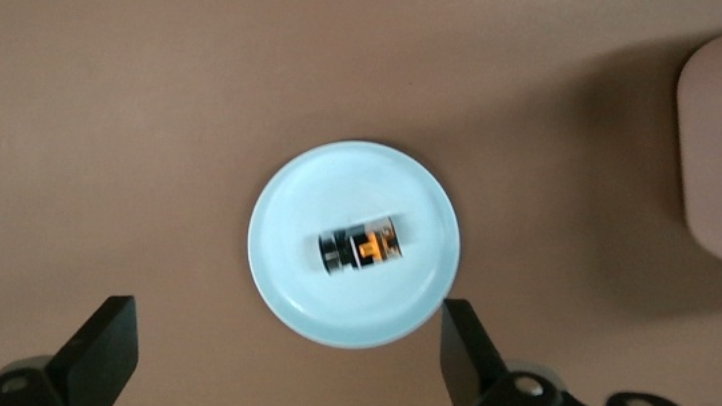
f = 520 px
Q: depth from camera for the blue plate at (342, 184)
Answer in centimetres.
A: Maybe 46.2 centimetres.
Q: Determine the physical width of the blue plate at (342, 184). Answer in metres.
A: roughly 0.186 metres
